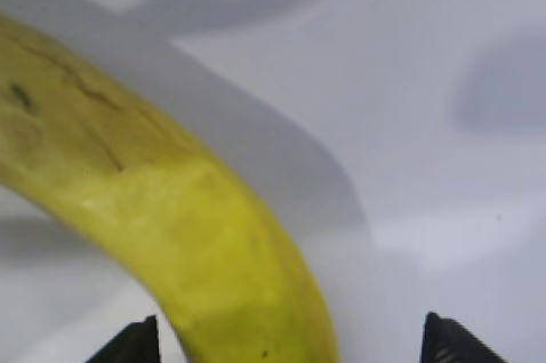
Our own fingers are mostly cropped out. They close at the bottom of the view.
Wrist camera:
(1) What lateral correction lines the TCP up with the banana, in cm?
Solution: 4.7cm to the left
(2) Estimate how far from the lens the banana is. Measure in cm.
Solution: Around 10.0cm
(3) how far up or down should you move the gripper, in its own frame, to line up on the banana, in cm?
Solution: 5.2cm up
